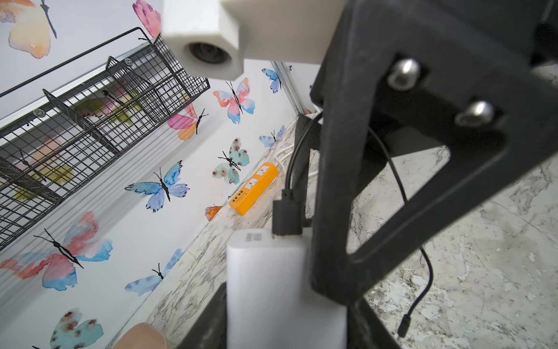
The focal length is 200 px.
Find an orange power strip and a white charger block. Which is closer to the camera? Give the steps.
Orange power strip: at (245, 198), depth: about 50.8 cm
White charger block: at (277, 314), depth: about 6.8 cm
Compare the depths: 6.8 < 50.8
Answer: white charger block
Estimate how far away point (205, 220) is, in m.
0.582
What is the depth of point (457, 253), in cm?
24.1
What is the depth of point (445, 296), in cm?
21.9
